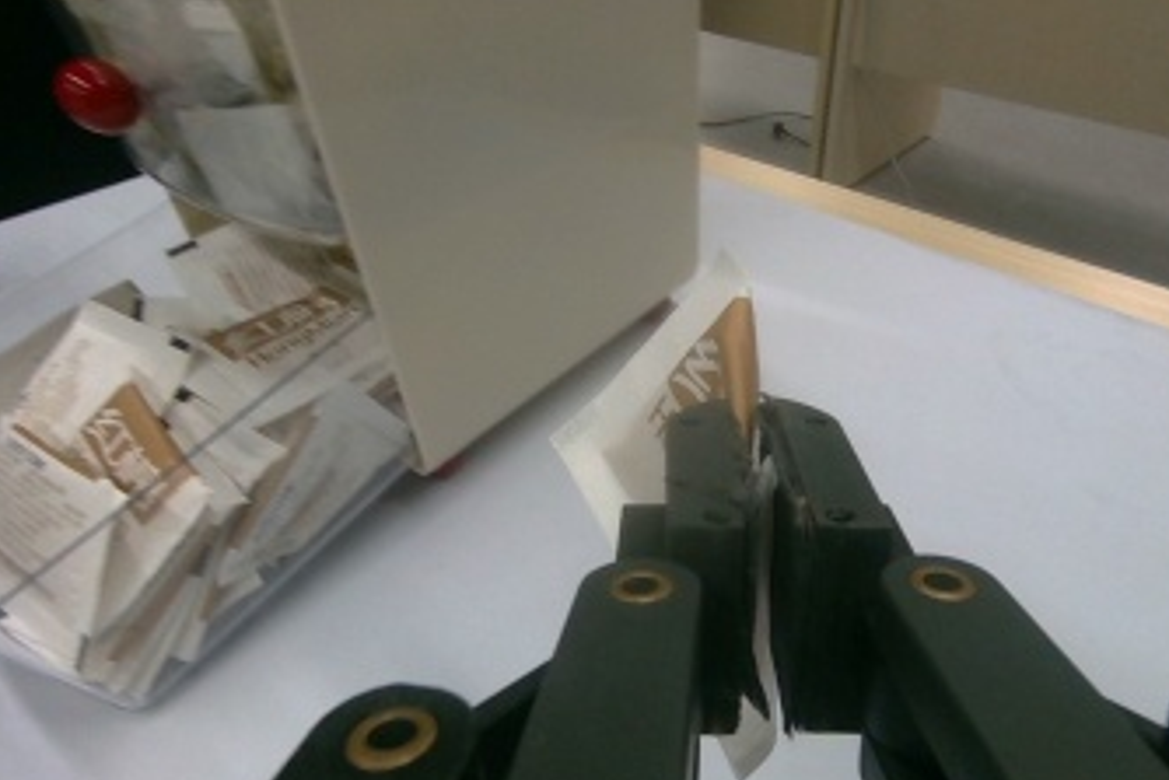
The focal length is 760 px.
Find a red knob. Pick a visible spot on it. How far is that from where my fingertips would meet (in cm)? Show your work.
Where the fingertips would meet: pixel (734, 453), depth ≈ 11.2 cm
Red knob: pixel (96, 89), depth ≈ 18.6 cm
Forward = object depth - fingertip depth = 18.6 - 11.2 = 7.4 cm
Right of the fingertips ≈ -15.1 cm
Down from the fingertips ≈ -8.6 cm
Distance = sqrt(forward^2 + right^2 + down^2) = sqrt(7.4^2 + (-15.1)^2 + (-8.6)^2) = 18.9 cm
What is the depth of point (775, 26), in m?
1.58
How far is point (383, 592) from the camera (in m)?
0.24
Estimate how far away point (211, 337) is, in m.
0.24
